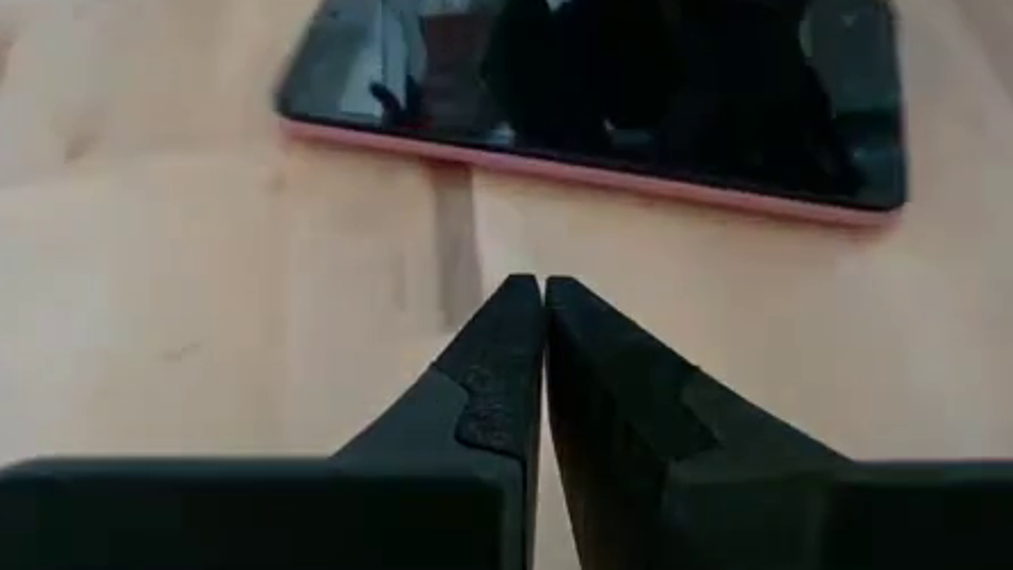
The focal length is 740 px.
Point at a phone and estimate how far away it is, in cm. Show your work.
Pixel: (575, 69)
Edges: (310, 29), (899, 113)
Span in the image = √((899 − 310)² + (113 − 29)²) = 595 px
Physical span ≈ 15.7 cm
Depth = focal length × physical span ÷ span in the image = 740 × 15.7 ÷ 595 = 19.5 cm
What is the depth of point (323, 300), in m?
0.165
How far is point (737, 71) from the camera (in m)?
0.192
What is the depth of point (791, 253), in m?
0.165
